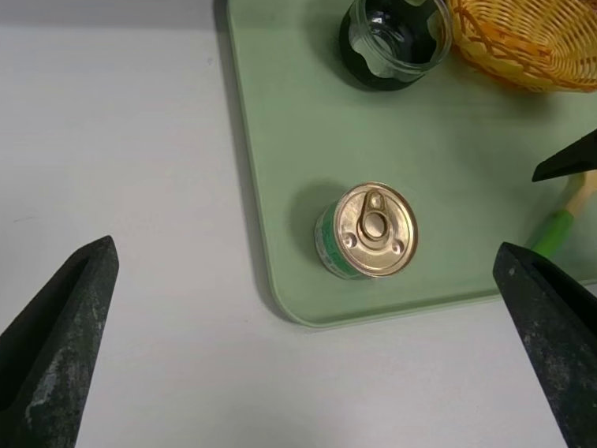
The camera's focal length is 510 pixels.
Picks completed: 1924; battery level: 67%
> Please tell me the depth of the can at x=367, y=231 as seen from the camera.
34.1cm or so.
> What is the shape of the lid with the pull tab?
Round
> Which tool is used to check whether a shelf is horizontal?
A spirit level
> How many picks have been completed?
A total of 1924 picks have been completed.
> What gripper opening do I need for the can at x=367, y=231?
Around 7.0cm, I'd say.
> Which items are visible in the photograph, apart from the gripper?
A can, a glass container, a wicker basket, a green-ended utensil and a tray
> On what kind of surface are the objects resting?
A green tray on a white surface
